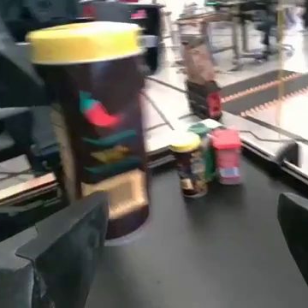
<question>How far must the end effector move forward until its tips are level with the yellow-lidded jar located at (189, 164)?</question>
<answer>about 35.6 centimeters</answer>
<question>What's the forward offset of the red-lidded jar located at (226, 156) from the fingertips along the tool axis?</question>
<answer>about 37.5 centimeters</answer>
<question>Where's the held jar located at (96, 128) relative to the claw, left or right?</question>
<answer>left</answer>
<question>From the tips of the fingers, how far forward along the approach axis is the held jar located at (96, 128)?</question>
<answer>about 3.1 centimeters</answer>
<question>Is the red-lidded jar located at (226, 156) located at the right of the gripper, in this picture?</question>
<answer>yes</answer>
